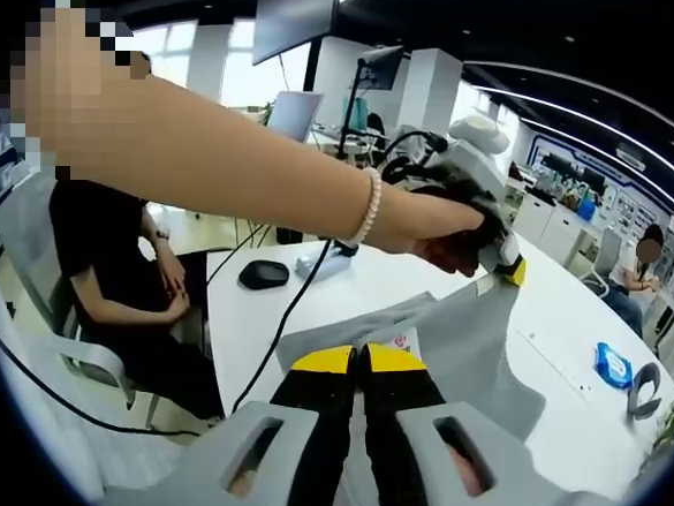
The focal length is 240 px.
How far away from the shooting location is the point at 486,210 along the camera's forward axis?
184 millimetres

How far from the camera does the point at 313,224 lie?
0.159 meters

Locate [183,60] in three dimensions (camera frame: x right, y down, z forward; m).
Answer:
(-2.836, -3.324, 2.643)

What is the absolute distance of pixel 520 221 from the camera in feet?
7.194

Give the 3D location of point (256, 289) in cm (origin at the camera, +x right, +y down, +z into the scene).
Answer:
(-15.5, 7.2, 44.9)

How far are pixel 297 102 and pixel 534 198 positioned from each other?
2.654 metres

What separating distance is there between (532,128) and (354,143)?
6378mm

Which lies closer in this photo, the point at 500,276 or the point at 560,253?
the point at 500,276

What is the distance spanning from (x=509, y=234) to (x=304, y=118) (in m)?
0.613

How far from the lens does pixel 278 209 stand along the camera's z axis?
0.146 meters

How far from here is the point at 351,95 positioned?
1.525 meters

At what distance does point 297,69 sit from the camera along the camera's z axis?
3.589 meters

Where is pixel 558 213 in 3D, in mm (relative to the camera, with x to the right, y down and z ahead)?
(2313, -366, 1745)

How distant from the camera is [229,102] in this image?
351.3 centimetres

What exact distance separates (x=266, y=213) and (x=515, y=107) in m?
7.541

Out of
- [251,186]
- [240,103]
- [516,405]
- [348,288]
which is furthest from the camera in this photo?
[240,103]

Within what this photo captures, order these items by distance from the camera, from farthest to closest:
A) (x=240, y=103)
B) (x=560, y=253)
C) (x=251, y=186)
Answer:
(x=240, y=103) → (x=560, y=253) → (x=251, y=186)

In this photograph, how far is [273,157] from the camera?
0.131 metres

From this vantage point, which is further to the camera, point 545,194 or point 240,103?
point 240,103

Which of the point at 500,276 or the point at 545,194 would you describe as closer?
the point at 500,276

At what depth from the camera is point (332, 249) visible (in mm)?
542

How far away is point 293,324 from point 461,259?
0.286m

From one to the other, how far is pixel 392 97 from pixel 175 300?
5056 mm
